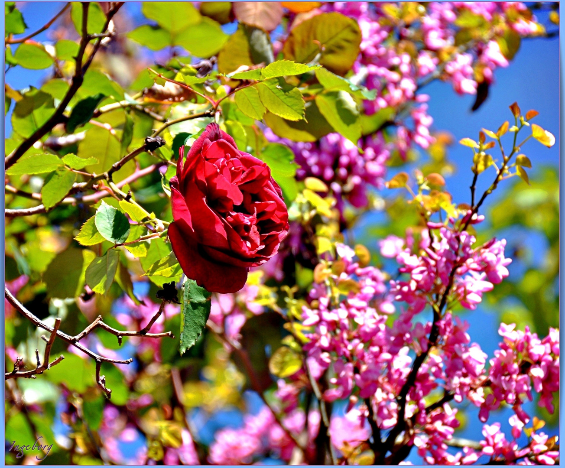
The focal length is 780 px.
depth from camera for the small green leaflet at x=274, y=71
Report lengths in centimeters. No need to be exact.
~39 centimeters.

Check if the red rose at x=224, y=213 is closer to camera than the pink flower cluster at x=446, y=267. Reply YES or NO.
YES.

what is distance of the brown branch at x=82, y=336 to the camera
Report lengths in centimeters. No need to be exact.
~39 centimeters.

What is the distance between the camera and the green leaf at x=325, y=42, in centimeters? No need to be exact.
~51 centimeters.

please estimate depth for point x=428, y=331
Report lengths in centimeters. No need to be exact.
~48 centimeters.

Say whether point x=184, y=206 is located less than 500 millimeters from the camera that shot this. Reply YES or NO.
YES.

